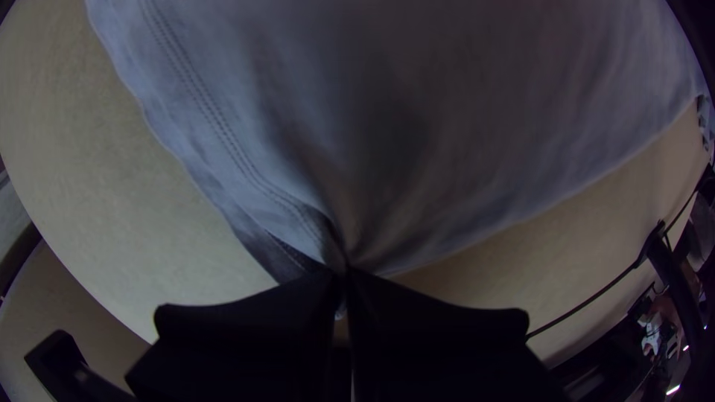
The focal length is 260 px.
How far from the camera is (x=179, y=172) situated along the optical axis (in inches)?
3.56

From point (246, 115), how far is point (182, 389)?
0.245 ft

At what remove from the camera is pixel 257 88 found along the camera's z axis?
2.72 inches

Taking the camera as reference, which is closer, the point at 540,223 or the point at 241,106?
the point at 241,106

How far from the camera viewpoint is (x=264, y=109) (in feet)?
0.238

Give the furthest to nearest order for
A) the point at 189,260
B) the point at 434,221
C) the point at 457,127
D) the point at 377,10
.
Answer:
the point at 189,260 → the point at 434,221 → the point at 457,127 → the point at 377,10

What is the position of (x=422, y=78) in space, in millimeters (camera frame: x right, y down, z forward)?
(24, -37, 67)

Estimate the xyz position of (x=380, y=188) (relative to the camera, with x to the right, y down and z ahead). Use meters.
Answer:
(0.013, -0.005, 0.088)

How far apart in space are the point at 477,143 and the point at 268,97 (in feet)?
0.228

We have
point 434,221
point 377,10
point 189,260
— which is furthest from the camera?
point 189,260

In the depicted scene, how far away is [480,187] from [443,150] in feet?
0.077

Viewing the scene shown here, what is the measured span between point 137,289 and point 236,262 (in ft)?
0.400

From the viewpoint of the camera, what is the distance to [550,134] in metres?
0.071

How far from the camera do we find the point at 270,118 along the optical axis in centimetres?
7.4

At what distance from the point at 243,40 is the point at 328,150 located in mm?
44

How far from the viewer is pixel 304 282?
80mm

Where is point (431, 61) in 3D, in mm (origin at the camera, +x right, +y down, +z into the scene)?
(26, -42, 63)

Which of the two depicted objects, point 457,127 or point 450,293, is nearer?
point 457,127

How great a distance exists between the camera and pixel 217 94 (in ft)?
0.230

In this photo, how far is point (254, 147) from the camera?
0.080 metres

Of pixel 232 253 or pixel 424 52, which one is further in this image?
pixel 232 253

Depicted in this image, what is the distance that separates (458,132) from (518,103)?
0.086 ft

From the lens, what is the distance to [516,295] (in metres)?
0.129
